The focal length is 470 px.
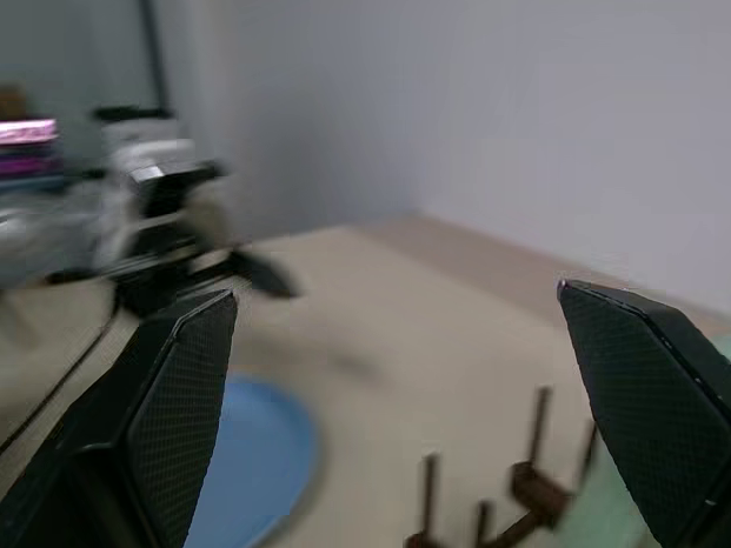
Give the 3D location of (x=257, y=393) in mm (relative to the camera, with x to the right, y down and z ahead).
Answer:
(-95, 105, 409)

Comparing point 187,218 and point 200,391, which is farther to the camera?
point 187,218

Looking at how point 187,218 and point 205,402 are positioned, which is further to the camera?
point 187,218

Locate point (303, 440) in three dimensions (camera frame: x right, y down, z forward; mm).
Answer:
(-49, 131, 366)

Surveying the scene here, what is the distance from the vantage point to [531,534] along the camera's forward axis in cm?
28.8

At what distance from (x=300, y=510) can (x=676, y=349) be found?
30.9cm

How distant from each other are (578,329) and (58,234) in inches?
14.33

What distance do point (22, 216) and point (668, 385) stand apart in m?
0.393

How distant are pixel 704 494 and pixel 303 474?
309 mm

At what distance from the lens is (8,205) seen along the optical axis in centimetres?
33.0

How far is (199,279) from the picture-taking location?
0.360 meters

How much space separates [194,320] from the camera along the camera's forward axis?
77 millimetres

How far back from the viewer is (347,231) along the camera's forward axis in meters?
0.913

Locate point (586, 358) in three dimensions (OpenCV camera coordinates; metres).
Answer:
(0.044, 0.017, 0.093)

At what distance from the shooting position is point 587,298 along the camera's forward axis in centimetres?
9.2

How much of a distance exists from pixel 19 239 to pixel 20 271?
0.076ft

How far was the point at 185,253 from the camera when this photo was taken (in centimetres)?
35.4

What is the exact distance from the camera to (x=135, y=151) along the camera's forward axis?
31.5 centimetres

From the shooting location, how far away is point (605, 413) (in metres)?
0.086

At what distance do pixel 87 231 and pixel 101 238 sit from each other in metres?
0.015
